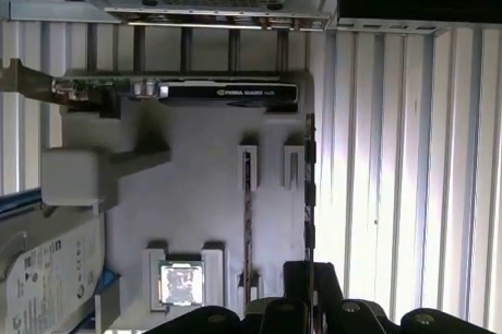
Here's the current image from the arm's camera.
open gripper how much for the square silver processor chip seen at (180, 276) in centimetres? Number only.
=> 3.5
